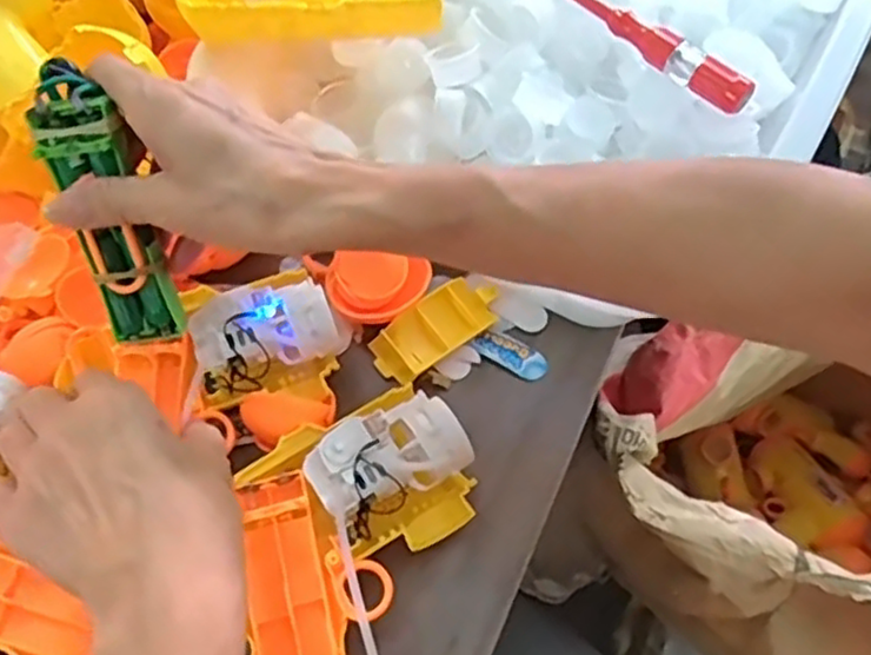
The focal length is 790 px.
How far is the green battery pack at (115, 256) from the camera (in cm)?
34.1
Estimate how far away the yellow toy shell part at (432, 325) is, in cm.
41.0
